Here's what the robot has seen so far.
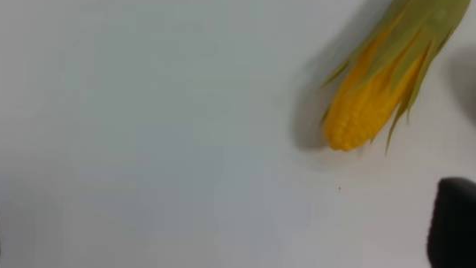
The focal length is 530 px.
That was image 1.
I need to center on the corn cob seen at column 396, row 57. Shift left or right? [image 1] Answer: right
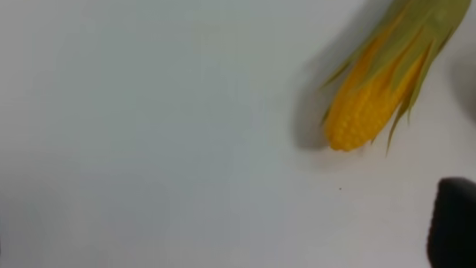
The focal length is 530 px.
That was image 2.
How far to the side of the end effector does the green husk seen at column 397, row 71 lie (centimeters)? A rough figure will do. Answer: right by 14
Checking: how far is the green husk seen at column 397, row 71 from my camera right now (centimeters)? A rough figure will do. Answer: 38
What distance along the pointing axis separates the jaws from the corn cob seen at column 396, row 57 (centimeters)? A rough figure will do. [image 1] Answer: 25
